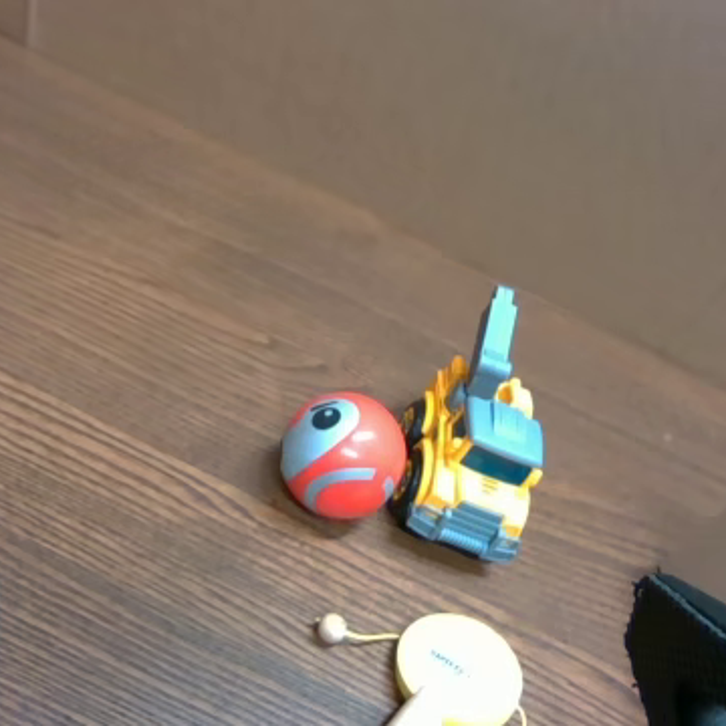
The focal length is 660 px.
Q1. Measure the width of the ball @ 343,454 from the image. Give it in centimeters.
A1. roughly 5.6 cm

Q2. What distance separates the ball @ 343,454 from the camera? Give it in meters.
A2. Roughly 0.281 m.

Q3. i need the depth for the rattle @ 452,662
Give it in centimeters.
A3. Its depth is about 26.3 cm.

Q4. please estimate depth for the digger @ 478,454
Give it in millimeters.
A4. Maybe 302 mm.

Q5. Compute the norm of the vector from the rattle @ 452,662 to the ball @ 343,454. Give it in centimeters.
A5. My estimate is 9.4 cm.

